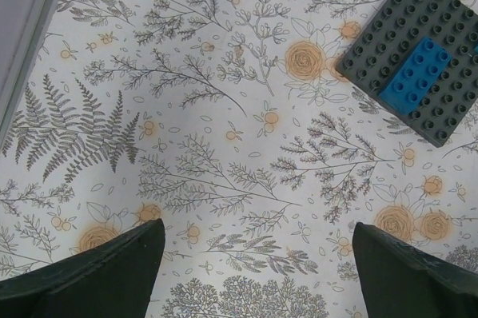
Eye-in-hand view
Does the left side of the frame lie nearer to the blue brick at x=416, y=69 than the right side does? no
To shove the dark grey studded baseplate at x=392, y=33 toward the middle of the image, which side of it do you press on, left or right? right
